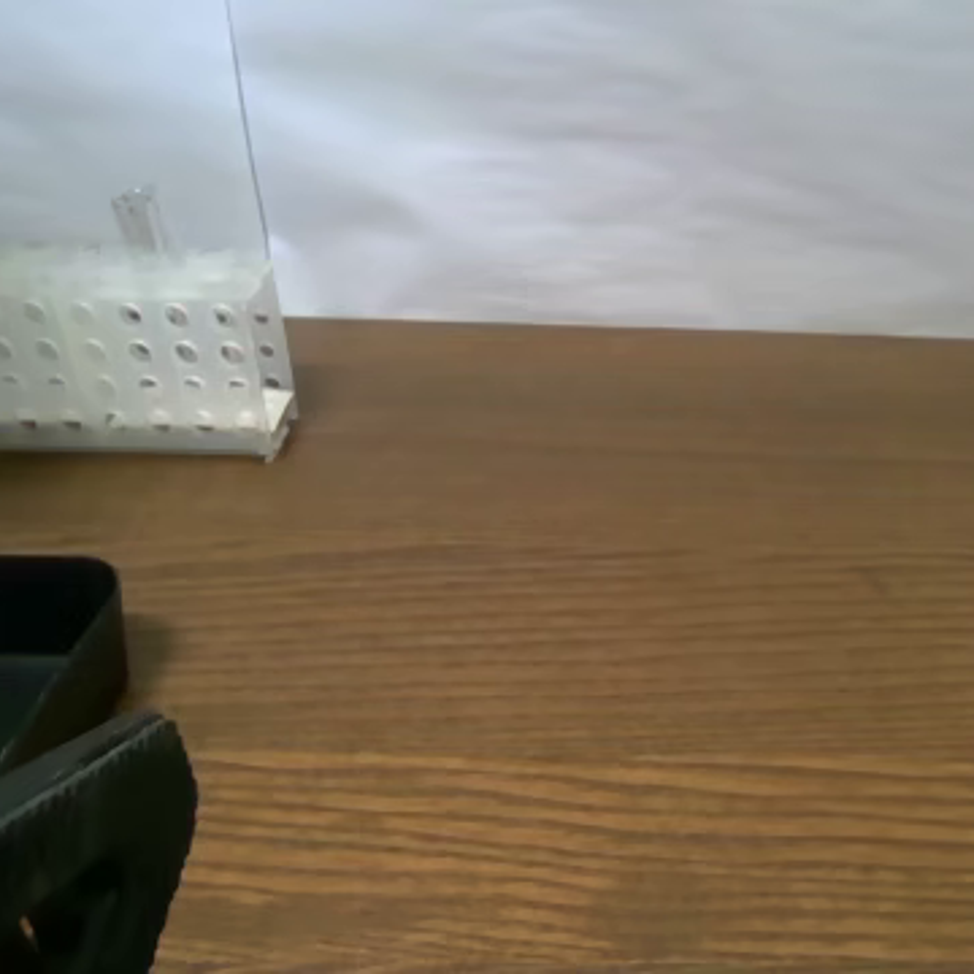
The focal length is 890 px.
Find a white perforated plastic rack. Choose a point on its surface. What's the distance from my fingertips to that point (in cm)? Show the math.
Where the fingertips would meet: pixel (617, 768), depth ≈ 9.9 cm
White perforated plastic rack: pixel (63, 347), depth ≈ 43.2 cm
Forward = object depth − fingertip depth = 43.2 − 9.9 = 33.3 cm
Right of the fingertips ≈ -27.1 cm
Down from the fingertips ≈ -10.3 cm
Straight-line distance = √(forward² + right² + down²) = √(33.3² + (-27.1)² + (-10.3)²) = 44.2 cm
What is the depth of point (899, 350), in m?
0.612
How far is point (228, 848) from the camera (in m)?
0.274
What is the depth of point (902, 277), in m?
0.608
